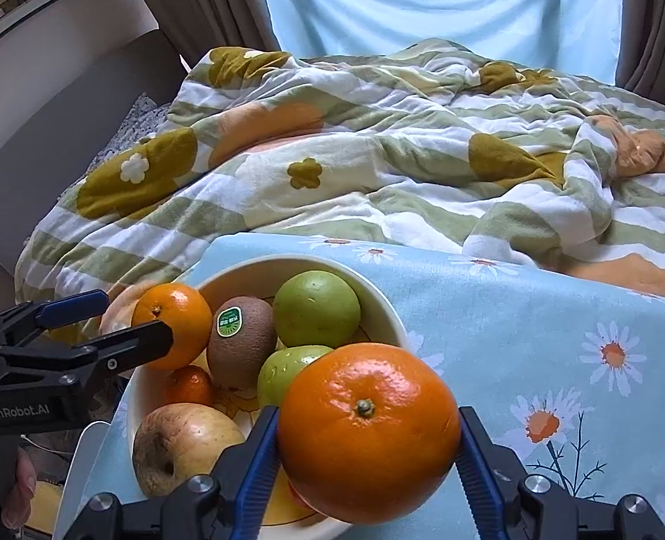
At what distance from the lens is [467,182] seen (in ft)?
1.879

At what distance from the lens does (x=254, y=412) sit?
8.49 inches

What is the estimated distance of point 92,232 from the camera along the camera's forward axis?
27.79 inches

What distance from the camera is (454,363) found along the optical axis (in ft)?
0.685

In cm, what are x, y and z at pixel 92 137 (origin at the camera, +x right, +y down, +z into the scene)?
(-84.6, -50.0, 97.6)

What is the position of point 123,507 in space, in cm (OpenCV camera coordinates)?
(-5.6, 5.7, 6.4)

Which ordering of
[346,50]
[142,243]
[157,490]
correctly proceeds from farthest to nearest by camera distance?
[346,50] > [142,243] > [157,490]

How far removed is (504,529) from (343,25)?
153.2 centimetres

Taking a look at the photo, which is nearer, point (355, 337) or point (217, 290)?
point (355, 337)

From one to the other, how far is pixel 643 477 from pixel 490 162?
52.9 centimetres

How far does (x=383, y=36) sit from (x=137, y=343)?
1.422 m

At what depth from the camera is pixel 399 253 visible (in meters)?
0.285

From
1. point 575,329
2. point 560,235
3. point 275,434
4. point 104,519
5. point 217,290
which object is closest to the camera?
point 104,519

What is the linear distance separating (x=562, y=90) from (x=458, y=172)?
19.64 inches

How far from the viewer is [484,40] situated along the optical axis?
1022 mm

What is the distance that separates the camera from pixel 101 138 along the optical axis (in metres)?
1.005

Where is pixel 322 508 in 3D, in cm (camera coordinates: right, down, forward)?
(-0.4, 6.9, 8.7)

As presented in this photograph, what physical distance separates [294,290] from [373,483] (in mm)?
141

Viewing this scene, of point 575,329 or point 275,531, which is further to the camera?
point 575,329

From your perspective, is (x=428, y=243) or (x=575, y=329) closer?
(x=575, y=329)

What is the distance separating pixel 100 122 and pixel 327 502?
1384mm

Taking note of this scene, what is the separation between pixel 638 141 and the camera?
0.522 meters

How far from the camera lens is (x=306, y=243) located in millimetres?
320
